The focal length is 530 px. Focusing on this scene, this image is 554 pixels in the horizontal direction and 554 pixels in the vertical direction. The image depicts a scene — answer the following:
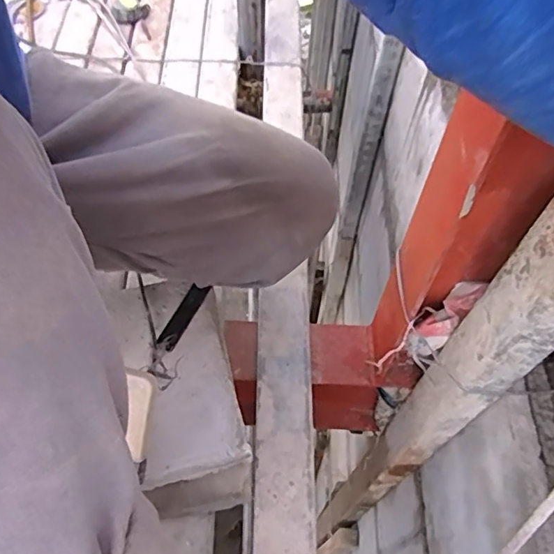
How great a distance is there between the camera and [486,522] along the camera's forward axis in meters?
0.60

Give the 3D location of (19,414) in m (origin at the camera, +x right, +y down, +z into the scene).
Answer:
(-0.088, 0.047, 0.173)

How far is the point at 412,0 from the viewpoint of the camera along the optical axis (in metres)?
0.26

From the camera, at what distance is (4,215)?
0.546 feet

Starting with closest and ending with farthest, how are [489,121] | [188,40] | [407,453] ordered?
[489,121]
[407,453]
[188,40]

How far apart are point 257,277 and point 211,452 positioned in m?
0.20

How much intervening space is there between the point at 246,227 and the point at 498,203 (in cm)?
24.8

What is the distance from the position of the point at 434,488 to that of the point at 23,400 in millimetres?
738

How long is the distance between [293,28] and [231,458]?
1.04 m

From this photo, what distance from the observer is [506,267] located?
1.612 ft

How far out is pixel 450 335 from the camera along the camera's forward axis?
2.031 feet

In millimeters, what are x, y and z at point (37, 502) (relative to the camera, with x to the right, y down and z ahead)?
(-95, 89, 198)

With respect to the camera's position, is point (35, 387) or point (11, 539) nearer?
point (35, 387)

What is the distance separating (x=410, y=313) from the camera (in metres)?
0.62

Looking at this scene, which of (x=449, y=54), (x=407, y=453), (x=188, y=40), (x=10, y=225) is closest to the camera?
(x=10, y=225)

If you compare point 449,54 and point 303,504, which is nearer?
point 449,54

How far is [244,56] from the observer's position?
1196mm

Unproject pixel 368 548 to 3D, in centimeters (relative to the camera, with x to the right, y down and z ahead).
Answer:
(23.4, 69.3, 131.2)

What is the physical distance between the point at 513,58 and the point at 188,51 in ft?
3.42

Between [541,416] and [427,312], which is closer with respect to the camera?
[541,416]

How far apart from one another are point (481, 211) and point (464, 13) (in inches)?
12.21

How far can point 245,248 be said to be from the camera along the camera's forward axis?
575mm

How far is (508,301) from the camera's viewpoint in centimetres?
47.9
